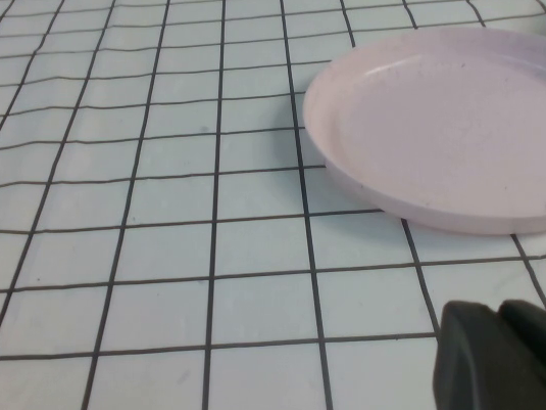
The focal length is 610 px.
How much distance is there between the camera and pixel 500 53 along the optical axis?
40.9 cm

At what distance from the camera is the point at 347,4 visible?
1.642 feet

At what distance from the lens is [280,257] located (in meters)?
0.300

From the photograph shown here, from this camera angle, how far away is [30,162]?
374 millimetres

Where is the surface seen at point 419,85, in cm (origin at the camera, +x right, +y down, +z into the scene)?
(9.3, -7.6, 40.0)

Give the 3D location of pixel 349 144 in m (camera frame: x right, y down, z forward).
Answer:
(0.044, -0.035, 0.358)

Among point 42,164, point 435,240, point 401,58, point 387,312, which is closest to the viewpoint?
point 387,312

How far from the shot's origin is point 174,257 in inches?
12.00

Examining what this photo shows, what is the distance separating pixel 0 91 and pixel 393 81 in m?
0.276

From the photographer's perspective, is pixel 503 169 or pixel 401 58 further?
pixel 401 58

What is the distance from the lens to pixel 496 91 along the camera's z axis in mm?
388

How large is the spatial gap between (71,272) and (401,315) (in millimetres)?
159

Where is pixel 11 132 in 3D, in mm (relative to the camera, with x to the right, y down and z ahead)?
(-170, -47, 400)

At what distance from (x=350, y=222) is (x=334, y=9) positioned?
245 mm

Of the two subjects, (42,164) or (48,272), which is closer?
(48,272)

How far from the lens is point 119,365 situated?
10.21 inches

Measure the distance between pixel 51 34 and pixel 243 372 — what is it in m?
0.370

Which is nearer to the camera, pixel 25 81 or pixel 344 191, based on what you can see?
pixel 344 191

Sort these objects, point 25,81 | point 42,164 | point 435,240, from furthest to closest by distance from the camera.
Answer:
point 25,81
point 42,164
point 435,240

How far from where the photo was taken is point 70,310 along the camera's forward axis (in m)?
0.284

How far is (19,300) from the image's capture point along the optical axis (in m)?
0.291

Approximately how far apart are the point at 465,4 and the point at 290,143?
0.213m

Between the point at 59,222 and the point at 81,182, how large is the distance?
0.110 feet
